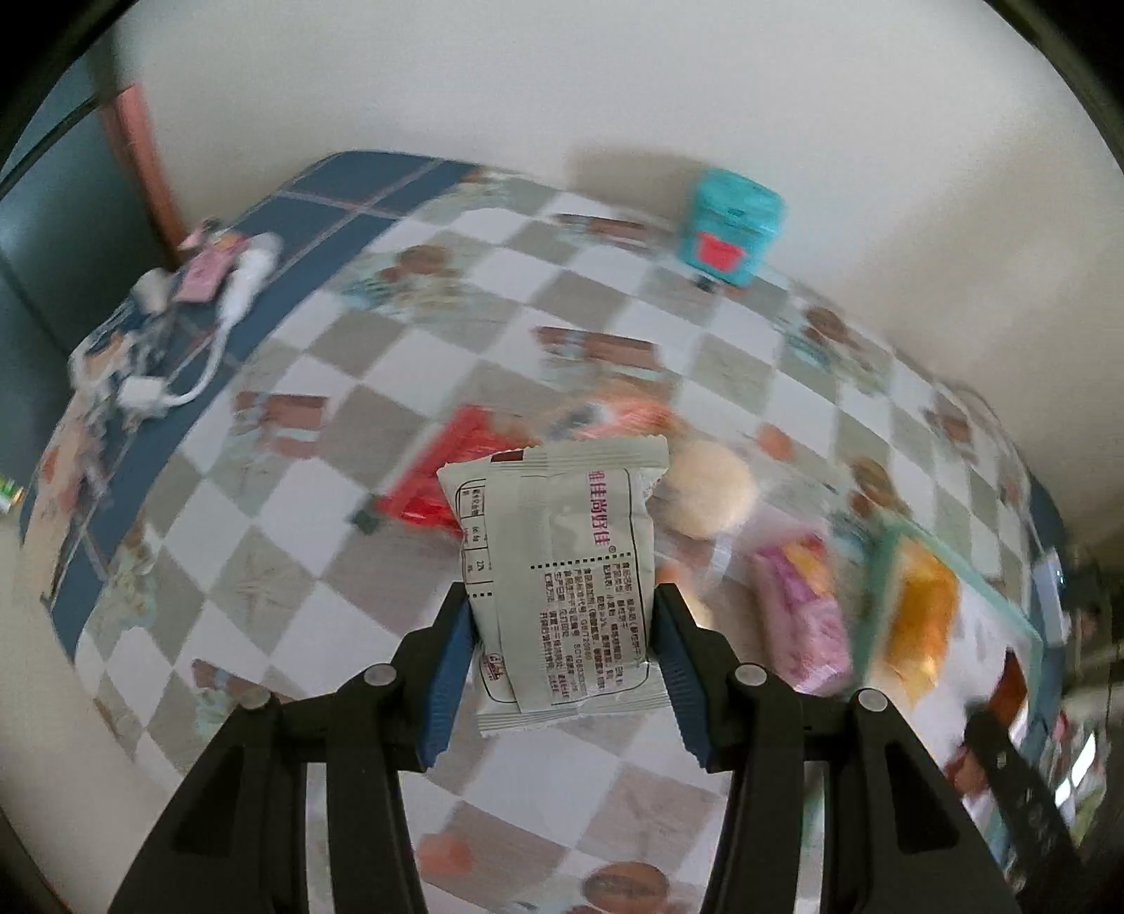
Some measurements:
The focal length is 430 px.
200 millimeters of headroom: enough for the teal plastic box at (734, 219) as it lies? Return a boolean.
True
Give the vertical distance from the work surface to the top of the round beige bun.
About 41 millimeters
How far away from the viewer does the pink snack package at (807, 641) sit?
About 196 millimeters
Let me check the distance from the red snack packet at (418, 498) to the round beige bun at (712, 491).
About 153 millimeters
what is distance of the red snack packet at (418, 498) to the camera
About 204 millimeters
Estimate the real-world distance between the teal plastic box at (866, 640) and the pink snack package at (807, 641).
About 70 millimeters
